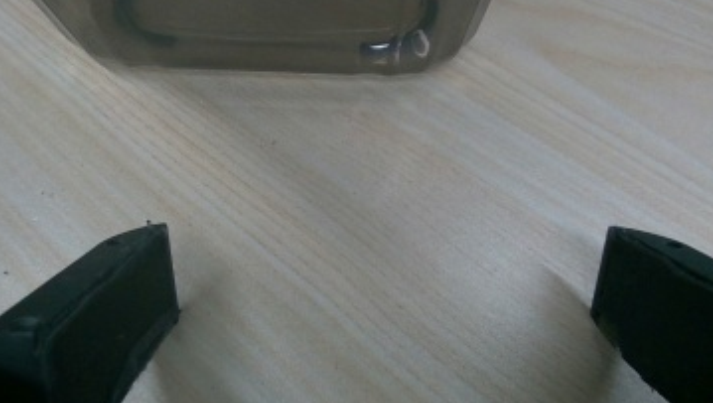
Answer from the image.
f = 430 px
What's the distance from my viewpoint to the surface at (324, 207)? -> 11.0 centimetres.
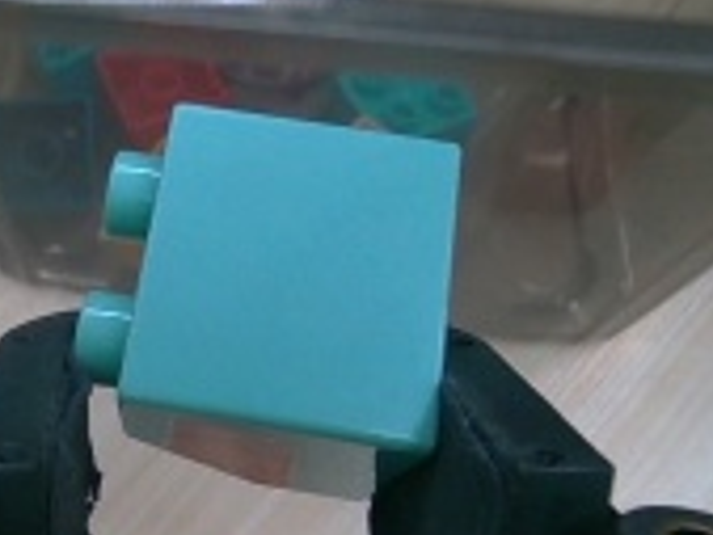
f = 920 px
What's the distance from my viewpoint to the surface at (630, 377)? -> 28.0 centimetres.
